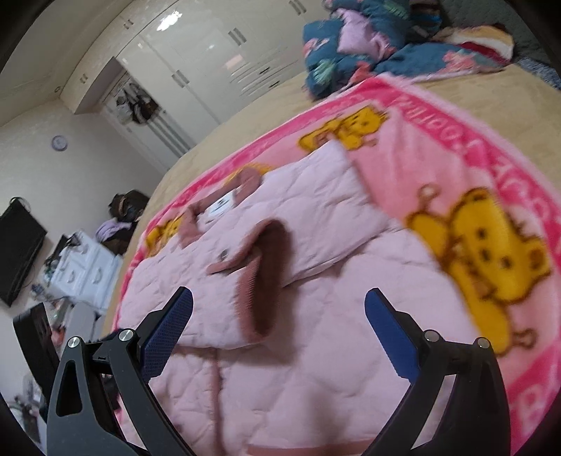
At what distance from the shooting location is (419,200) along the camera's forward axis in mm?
225

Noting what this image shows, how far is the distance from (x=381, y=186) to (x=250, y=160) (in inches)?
16.30

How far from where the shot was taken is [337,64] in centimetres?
56.5

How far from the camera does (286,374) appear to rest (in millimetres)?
171

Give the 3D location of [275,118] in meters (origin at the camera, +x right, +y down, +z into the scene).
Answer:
(-0.014, -0.466, 0.810)

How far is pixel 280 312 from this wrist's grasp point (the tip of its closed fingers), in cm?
10.8

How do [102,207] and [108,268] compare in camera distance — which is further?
[102,207]

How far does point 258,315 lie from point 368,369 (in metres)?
0.107

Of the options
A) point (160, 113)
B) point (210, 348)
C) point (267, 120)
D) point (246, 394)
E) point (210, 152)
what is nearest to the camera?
point (246, 394)

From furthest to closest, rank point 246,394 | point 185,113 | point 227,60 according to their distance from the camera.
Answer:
point 185,113 → point 227,60 → point 246,394

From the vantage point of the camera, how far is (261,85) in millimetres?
2065

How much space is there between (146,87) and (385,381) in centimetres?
291.4

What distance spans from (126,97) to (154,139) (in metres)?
0.882

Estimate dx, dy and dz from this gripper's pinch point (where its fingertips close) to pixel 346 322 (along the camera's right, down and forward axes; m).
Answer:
(0.059, 0.046, 0.045)

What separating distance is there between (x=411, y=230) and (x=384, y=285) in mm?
88

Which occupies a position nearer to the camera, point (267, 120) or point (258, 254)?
point (258, 254)

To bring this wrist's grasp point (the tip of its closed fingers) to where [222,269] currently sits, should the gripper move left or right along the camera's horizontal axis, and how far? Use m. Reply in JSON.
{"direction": "left", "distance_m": 0.060}

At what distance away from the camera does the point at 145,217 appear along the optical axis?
3.413 feet

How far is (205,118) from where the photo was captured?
2.206 meters

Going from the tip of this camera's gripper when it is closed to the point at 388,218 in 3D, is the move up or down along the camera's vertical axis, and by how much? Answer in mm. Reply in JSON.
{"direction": "up", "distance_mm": 50}

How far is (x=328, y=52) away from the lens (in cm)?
58.0

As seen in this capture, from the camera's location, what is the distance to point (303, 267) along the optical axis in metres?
0.220

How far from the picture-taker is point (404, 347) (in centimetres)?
6.4

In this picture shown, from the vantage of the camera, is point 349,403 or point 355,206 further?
point 355,206

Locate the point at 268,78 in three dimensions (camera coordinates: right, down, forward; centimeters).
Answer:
(-12.7, -173.9, 201.6)

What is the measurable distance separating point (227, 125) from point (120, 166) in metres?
2.109

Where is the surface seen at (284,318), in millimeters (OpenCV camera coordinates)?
(6, 93, 215)
